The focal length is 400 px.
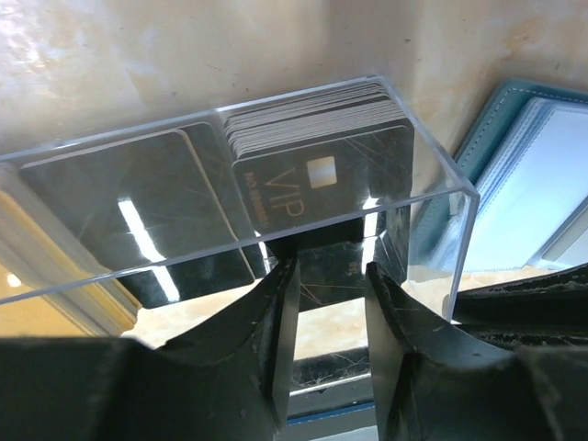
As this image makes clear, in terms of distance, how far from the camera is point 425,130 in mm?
114

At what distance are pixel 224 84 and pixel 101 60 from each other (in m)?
0.035

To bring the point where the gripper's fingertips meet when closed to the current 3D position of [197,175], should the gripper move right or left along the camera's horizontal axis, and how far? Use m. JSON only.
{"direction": "left", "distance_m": 0.045}

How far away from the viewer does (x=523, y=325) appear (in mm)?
109

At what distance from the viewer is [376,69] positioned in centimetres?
13.1

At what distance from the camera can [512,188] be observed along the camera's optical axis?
0.164m

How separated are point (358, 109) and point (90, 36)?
0.079 metres

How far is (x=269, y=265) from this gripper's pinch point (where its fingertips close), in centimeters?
4.6

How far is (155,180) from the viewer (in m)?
0.137

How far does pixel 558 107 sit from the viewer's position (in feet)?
0.450

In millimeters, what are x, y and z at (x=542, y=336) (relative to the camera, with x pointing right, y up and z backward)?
(63, -30, -95)

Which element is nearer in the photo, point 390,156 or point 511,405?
point 511,405

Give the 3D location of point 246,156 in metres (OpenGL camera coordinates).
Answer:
(-0.014, 0.019, -0.120)

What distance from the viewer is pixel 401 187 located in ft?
0.391

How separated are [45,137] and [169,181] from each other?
1.59 inches

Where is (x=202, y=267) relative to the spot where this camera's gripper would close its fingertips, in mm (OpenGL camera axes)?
(-55, -2, -38)

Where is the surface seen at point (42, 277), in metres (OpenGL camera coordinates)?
(-0.084, -0.019, -0.140)

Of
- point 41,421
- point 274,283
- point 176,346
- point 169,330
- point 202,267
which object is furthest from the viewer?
point 169,330

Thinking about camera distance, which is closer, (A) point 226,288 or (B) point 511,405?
(B) point 511,405

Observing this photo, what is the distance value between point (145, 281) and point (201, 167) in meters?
0.075

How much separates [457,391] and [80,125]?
0.133m

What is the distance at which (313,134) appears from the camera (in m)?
0.120

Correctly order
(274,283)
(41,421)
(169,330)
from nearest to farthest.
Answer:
(41,421) → (274,283) → (169,330)

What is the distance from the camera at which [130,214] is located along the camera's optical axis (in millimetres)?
140

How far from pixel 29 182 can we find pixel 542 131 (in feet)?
0.598

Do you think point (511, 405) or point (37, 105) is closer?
point (511, 405)

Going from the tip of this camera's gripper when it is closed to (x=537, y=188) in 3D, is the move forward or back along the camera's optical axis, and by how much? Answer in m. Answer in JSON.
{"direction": "forward", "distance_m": 0.019}
